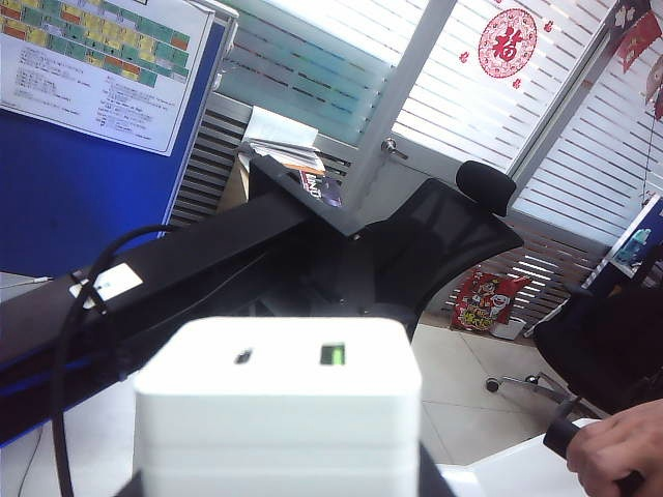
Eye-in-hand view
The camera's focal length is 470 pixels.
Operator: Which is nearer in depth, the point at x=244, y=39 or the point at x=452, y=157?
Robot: point at x=244, y=39
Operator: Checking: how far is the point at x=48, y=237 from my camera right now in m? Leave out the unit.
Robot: 0.67
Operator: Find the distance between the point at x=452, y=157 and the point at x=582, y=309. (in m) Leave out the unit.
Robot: 0.97
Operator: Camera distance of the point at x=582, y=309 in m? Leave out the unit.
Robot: 2.27
